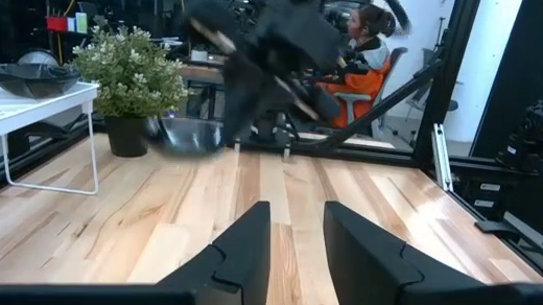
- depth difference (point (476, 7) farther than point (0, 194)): 0.22 m
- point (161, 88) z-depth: 0.57 m
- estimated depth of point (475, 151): 3.01 m
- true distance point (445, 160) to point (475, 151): 2.73 m
